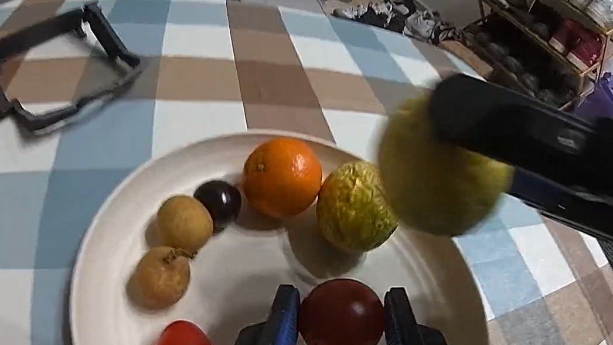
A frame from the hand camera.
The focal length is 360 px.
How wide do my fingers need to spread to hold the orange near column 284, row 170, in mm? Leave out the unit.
39

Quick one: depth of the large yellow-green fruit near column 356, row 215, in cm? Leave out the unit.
17.2

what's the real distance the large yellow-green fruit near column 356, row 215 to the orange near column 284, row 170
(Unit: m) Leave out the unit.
0.041

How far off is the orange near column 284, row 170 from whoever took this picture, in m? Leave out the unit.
0.174

